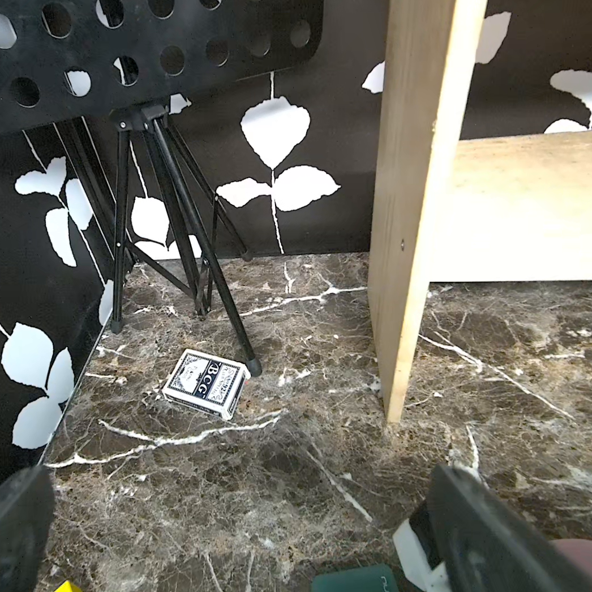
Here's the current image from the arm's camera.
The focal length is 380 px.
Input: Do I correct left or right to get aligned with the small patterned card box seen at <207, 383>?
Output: left
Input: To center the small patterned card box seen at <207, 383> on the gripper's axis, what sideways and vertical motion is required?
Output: 4.6 cm to the left; 24.3 cm down
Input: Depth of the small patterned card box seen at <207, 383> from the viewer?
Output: approx. 47.3 cm
